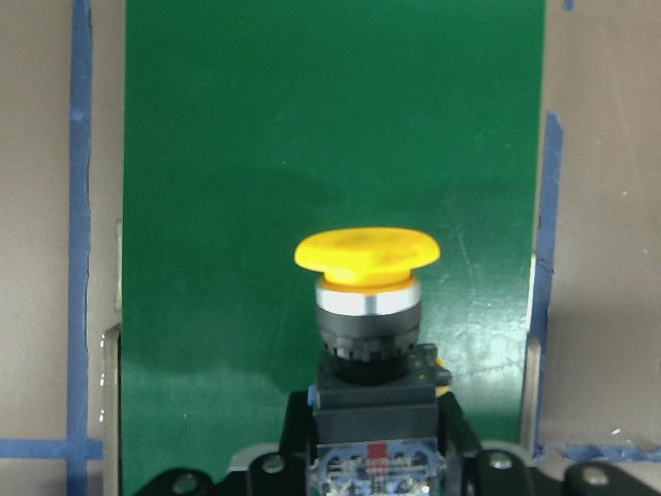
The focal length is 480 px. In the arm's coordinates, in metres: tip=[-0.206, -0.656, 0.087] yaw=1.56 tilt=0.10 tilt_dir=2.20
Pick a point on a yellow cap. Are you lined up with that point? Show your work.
Yellow cap: pixel (367, 253)
Spot straight below the gripper: (370, 421)
Offset right in the image ≈ -0.006 m
Offset up in the image ≈ 0.059 m
Image right, in the arm's axes = (cos(yaw), sin(yaw)) = (cos(1.56), sin(1.56)) = (0.011, 1.000)
Image up, in the arm's axes = (-sin(yaw), cos(yaw)) = (-1.000, 0.011)
Move = offset right × image right + offset up × image up = -0.006 × (0.011, 1.000) + 0.059 × (-1.000, 0.011) = (-0.059, -0.005) m
Target = tip + move = (-0.206, -0.656) + (-0.059, -0.005) = (-0.265, -0.661) m
Distance to move = √((-0.059)² + (-0.005)²) = 0.059 m
Lined up (within 0.02 m)? 0.059 ≥ 0.02, so no
